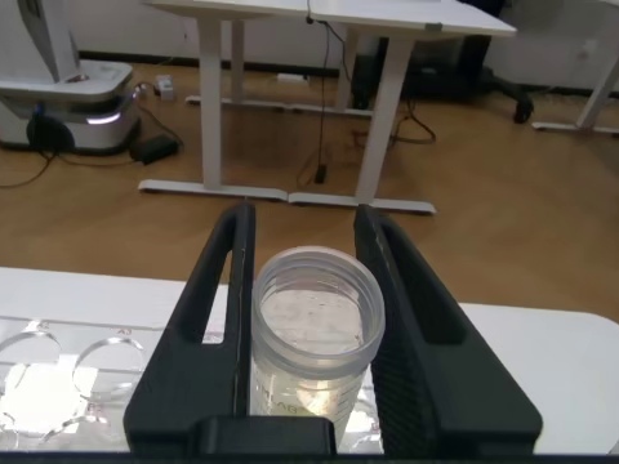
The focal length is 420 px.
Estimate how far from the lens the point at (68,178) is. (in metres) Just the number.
1.61
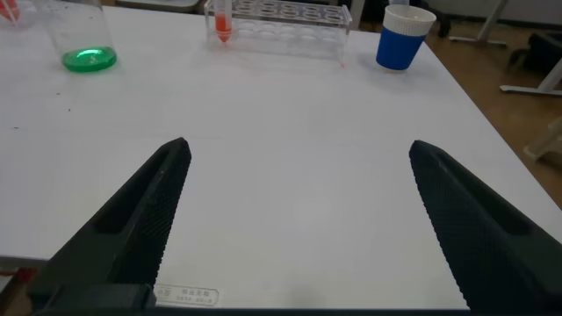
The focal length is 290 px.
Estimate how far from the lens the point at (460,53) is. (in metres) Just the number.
2.48
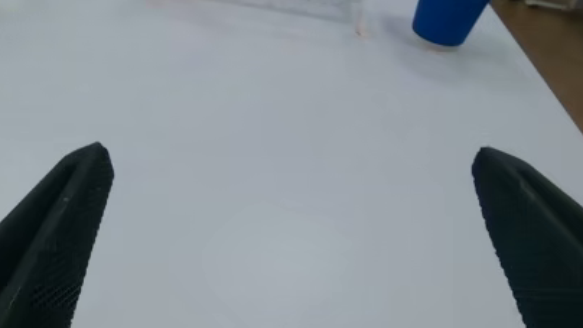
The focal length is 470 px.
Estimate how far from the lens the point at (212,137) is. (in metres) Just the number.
0.35
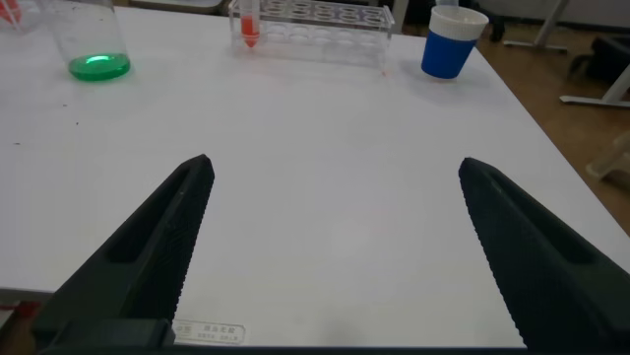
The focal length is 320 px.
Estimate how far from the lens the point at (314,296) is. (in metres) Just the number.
0.24
